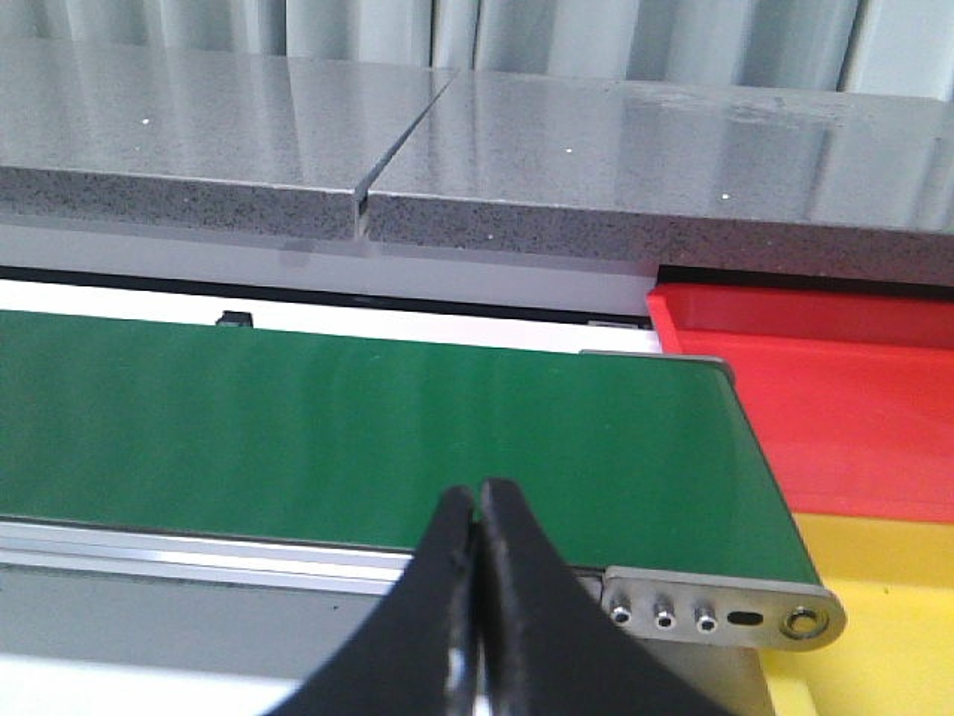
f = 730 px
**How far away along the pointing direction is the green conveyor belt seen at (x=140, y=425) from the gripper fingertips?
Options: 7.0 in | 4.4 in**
7.0 in

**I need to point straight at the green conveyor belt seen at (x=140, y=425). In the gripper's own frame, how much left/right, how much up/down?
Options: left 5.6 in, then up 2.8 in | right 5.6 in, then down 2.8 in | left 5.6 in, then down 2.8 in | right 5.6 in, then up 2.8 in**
left 5.6 in, then down 2.8 in

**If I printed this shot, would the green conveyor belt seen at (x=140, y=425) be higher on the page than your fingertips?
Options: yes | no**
yes

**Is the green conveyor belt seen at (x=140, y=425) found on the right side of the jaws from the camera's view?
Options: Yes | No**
No

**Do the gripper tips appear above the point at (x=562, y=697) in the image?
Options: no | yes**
yes

